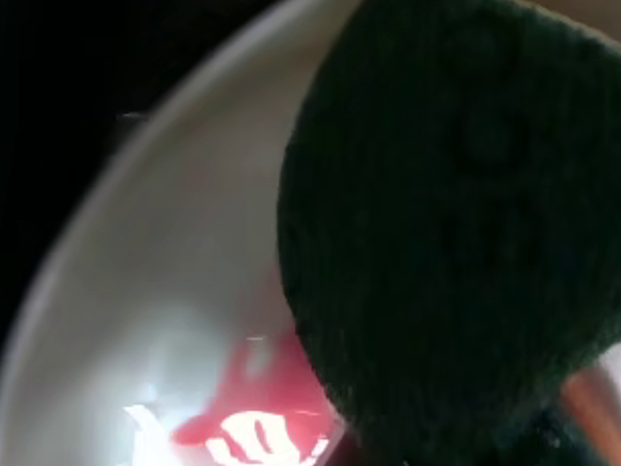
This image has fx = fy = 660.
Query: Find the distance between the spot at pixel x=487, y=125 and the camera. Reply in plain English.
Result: Seen from the camera, the spot at pixel x=487, y=125 lies at a depth of 7.1 cm.
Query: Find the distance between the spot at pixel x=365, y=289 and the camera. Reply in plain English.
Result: Seen from the camera, the spot at pixel x=365, y=289 lies at a depth of 7.5 cm.
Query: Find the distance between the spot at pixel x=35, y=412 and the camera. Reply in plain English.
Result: Seen from the camera, the spot at pixel x=35, y=412 lies at a depth of 10.0 cm.
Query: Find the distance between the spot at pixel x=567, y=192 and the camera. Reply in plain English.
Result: Seen from the camera, the spot at pixel x=567, y=192 lies at a depth of 7.0 cm.
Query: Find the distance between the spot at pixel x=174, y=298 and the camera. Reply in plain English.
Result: Seen from the camera, the spot at pixel x=174, y=298 lies at a depth of 9.9 cm.
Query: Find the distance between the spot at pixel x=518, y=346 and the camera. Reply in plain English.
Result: Seen from the camera, the spot at pixel x=518, y=346 lies at a depth of 7.2 cm.
